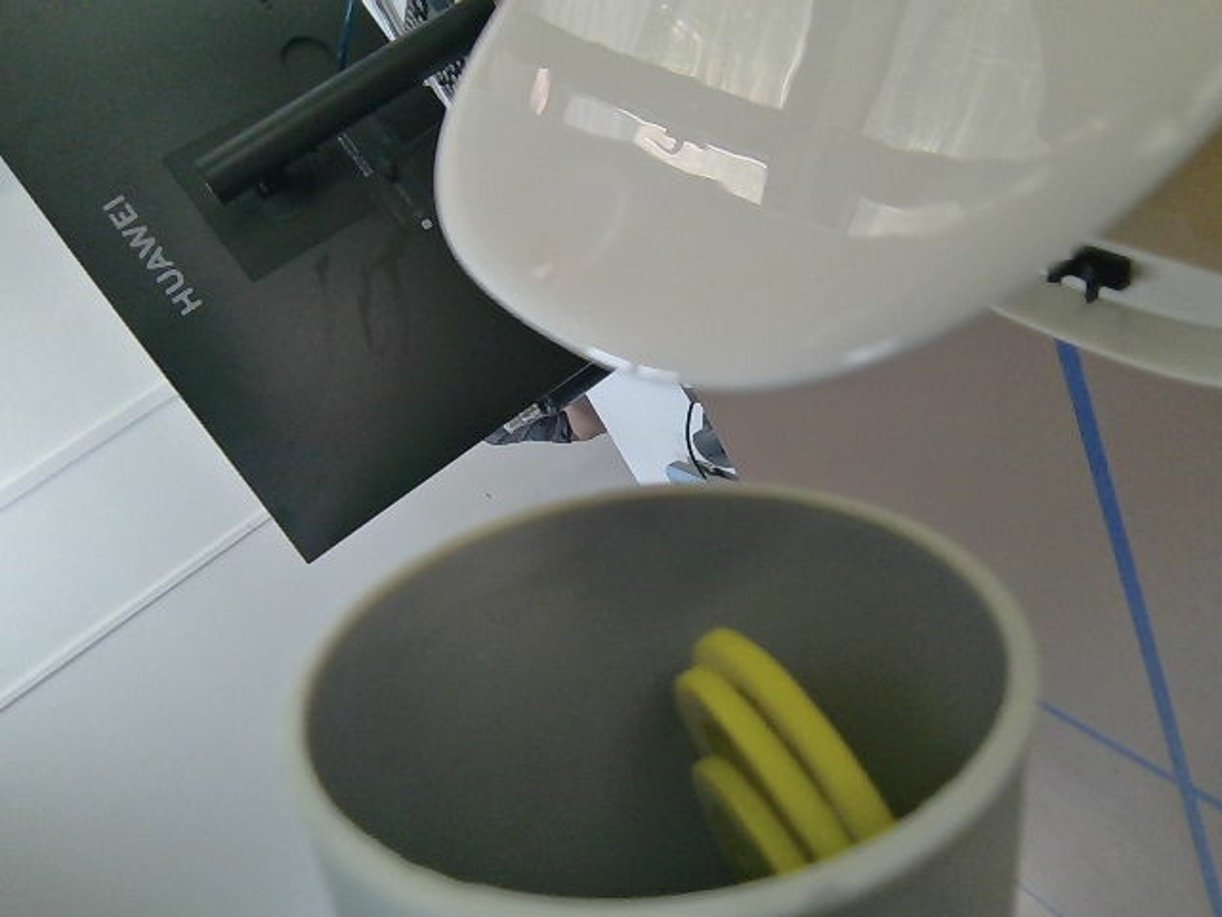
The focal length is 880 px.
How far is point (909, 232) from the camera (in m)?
0.088
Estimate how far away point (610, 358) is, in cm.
9.3
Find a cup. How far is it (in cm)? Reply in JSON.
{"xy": [493, 755], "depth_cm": 13.5}
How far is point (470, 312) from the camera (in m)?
0.763
